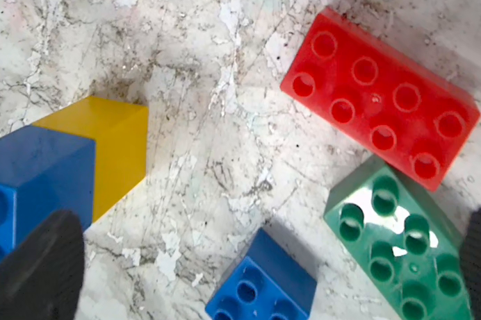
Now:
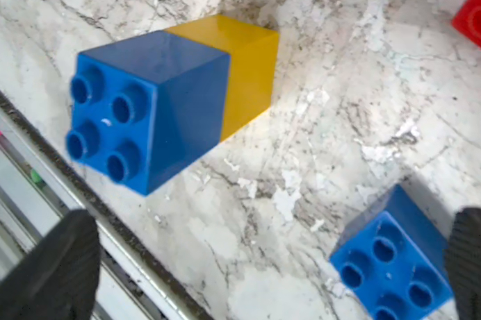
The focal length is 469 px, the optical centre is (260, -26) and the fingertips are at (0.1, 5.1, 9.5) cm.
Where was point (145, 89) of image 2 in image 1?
[5, 194]
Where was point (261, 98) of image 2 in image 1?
[136, 170]
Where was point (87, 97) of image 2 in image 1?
out of view
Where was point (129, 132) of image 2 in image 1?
out of view
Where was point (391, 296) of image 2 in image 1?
out of view
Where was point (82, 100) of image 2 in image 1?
out of view
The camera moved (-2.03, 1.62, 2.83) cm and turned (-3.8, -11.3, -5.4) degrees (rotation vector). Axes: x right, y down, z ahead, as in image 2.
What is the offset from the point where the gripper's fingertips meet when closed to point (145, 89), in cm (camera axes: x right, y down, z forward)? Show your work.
In image 1: (5, 194)
Lens distortion: small
Without the rotation = (5, 194) rotated by (3.8, 11.3, 5.4) degrees = (104, 123)
Parallax in x = 104 − 145 = -41 px
Pixels from centre = 104 − 260 = -156 px
Depth = (focal length × move right − pixels from centre × move ahead) ÷ parallax = (469 × (-2.03) − (-156) × 2.83) ÷ (-41) = (-952.07 − (-441.48)) ÷ (-41) = -510.59 ÷ (-41) = 12.5 cm
Right of the camera ≈ -3.1 cm
Down from the camera ≈ 2.9 cm
From the fingertips = (right, down, depth) − fingertips = (-3.1, 2.9, 12.5) − (0.1, 5.1, 9.5) = (-3.2, -2.2, 3.0) cm
Between the fingers? no
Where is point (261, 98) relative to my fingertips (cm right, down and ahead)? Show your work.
In image 1: (136, 170)
Lens distortion: small
Without the rotation = (136, 170) rotated by (3.8, 11.3, 5.4) degrees = (218, 121)
Parallax in x = 218 − 261 = -43 px
Pixels from centre = 218 − 260 = -42 px
Depth = (focal length × move right − pixels from centre × move ahead) ÷ parallax = (469 × (-2.03) − (-42) × 2.83) ÷ (-43) = (-952.07 − (-118.86)) ÷ (-43) = -833.21 ÷ (-43) = 19.4 cm
Right of the camera ≈ 0.0 cm
Down from the camera ≈ 4.8 cm
From the fingertips = (right, down, depth) − fingertips = (0.0, 4.8, 19.4) − (0.1, 5.1, 9.5) = (-0.1, -0.3, 9.9) cm
Between the fingers? no
